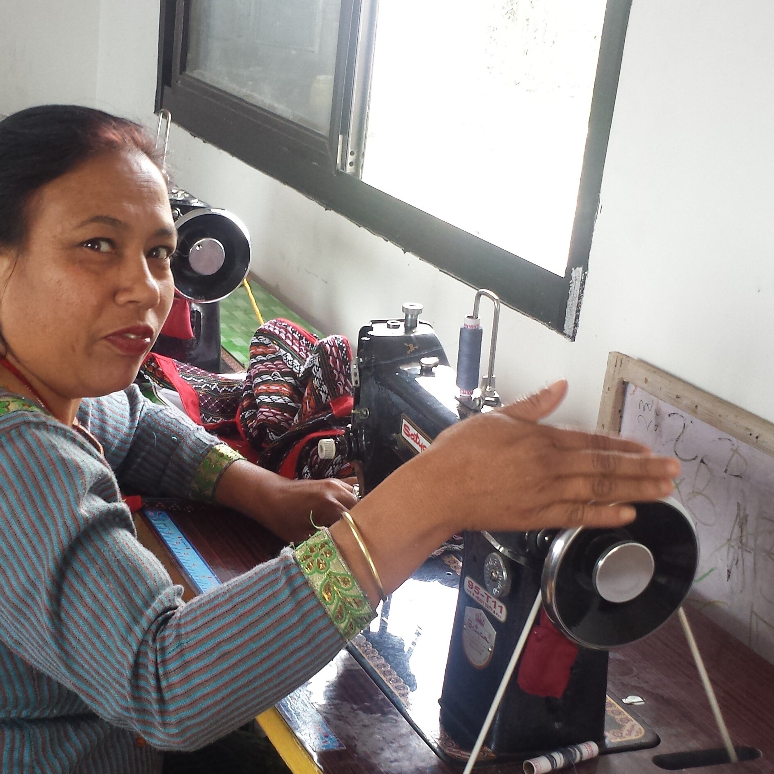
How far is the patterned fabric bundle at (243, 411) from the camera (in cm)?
181.1
